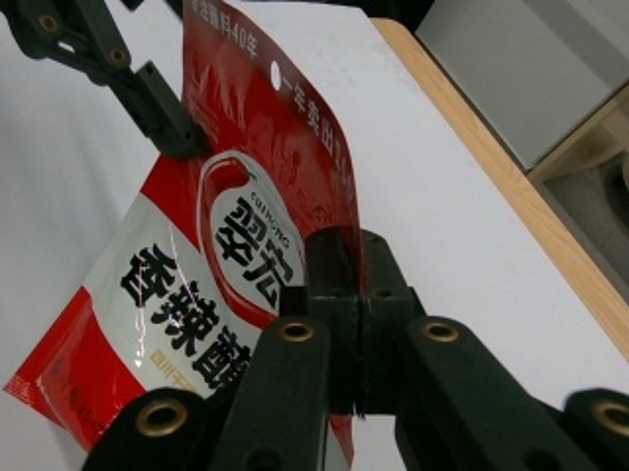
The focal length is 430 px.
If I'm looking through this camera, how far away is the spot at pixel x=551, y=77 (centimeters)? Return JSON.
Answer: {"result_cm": 133.4}
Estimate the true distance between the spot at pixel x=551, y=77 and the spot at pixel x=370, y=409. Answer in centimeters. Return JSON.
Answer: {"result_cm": 153.9}
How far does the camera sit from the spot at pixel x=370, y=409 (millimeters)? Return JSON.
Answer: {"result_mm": 80}
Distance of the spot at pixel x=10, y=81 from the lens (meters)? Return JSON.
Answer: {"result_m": 0.313}
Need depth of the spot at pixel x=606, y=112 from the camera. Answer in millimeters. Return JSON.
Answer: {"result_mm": 1250}
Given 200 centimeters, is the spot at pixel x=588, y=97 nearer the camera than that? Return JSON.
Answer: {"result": true}
